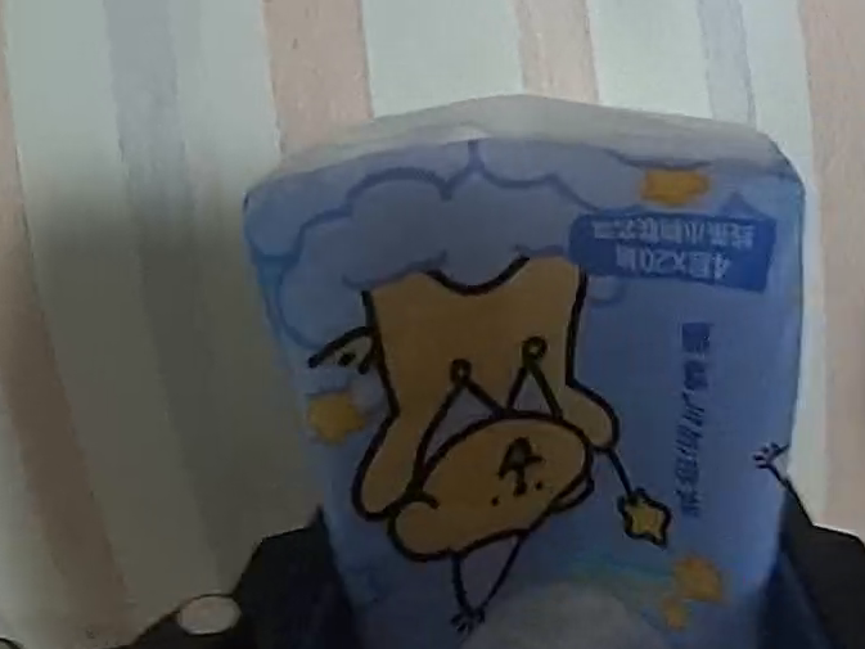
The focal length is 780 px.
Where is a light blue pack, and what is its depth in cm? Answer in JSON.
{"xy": [532, 311], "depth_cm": 8.0}
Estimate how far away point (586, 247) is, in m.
0.079
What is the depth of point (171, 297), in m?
0.144
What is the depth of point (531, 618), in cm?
8.6
